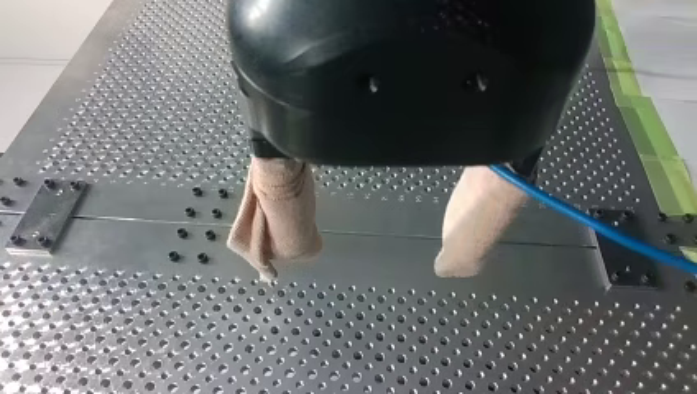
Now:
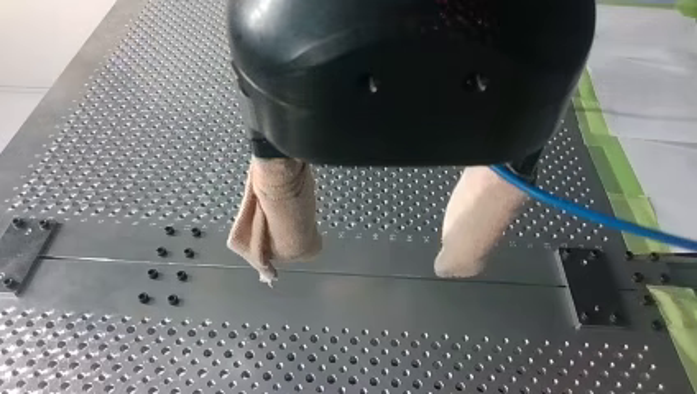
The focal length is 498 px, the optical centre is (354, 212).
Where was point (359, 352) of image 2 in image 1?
[386, 309]
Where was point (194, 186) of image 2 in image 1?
[220, 148]
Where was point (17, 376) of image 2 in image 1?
[54, 330]
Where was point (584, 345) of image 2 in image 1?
[614, 305]
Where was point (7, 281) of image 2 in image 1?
[41, 239]
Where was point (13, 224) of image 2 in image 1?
[45, 185]
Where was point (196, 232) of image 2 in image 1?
[223, 193]
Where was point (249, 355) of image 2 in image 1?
[278, 311]
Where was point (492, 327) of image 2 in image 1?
[516, 286]
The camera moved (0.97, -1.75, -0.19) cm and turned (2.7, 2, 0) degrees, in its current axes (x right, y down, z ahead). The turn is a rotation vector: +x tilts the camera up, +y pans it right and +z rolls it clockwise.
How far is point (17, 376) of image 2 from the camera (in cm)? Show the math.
Match in image 1: (54, 330)
Lens distortion: small
With the camera's turn undone = (54, 330) rotated by (-2.7, -2, 0) degrees = (26, 358)
Parallax in y = 358 - 376 = -18 px
Pixels from centre = 358 - 212 = 146 px
Depth = (focal length * move down - pixels from centre * move ahead) / parallax = (498 * (-1.75) - 146 * (-0.19)) / (-18) = (-871.5 - (-27.74)) / (-18) = -843.76 / (-18) = 46.9 cm
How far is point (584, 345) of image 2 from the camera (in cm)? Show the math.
Match in image 1: (614, 305)
Lens distortion: small
With the camera's turn undone = (614, 305) rotated by (-2.7, -2, 0) degrees = (595, 328)
Parallax in y = 328 - 345 = -17 px
Pixels from centre = 328 - 212 = 116 px
Depth = (focal length * move down - pixels from centre * move ahead) / parallax = (498 * (-1.75) - 116 * (-0.19)) / (-17) = (-871.5 - (-22.04)) / (-17) = -849.46 / (-17) = 50.0 cm
